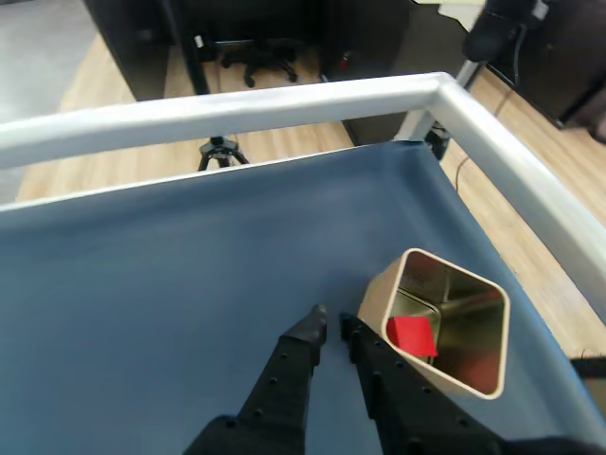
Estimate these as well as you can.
The distance of the surface at (x=391, y=219) from the surface at (x=40, y=344) is about 34 centimetres.
The surface at (x=391, y=219) has a depth from the camera of 26 centimetres.
In camera coordinates, the surface at (x=89, y=312) has a depth of 20 centimetres.
The surface at (x=40, y=344) lies at roughly 19 centimetres from the camera.
In this image, the depth of the surface at (x=262, y=231) is roughly 24 centimetres.
The distance from the camera to the surface at (x=30, y=373) is 18 centimetres.
In the real scene, the surface at (x=247, y=238) and the surface at (x=89, y=312) are separated by 15 centimetres, point to point.
